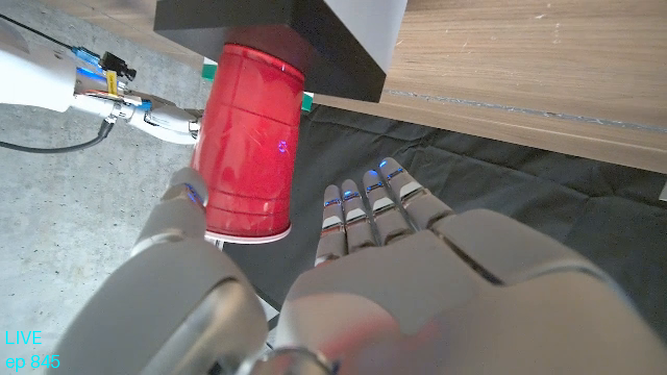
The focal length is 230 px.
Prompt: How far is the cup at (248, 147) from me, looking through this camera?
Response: The cup at (248, 147) is at a depth of 159 mm.

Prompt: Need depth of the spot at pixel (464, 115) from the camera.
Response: The distance between the lens and the spot at pixel (464, 115) is 457 mm.

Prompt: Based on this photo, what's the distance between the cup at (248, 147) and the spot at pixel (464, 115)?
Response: The estimated distance from the spot at pixel (464, 115) to the cup at (248, 147) is 453 mm.

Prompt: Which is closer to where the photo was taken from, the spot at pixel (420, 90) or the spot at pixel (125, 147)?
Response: In this photo, of the spot at pixel (420, 90) and the spot at pixel (125, 147), the one closer to the camera is the spot at pixel (420, 90).

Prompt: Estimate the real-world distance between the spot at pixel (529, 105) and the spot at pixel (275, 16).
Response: The segment joining the spot at pixel (529, 105) and the spot at pixel (275, 16) has a length of 377 mm.

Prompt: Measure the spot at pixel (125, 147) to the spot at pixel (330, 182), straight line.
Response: The distance from the spot at pixel (125, 147) to the spot at pixel (330, 182) is 725 mm.

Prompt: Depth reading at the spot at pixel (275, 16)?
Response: The picture puts the spot at pixel (275, 16) at a depth of 110 mm.

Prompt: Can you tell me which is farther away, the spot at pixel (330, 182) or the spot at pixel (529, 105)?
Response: Of the spot at pixel (330, 182) and the spot at pixel (529, 105), the more distant from the viewpoint is the spot at pixel (330, 182).

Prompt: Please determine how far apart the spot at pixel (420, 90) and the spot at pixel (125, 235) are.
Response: The segment joining the spot at pixel (420, 90) and the spot at pixel (125, 235) has a length of 1097 mm.

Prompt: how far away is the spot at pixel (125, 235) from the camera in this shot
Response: The distance between the camera and the spot at pixel (125, 235) comes out to 885 mm.

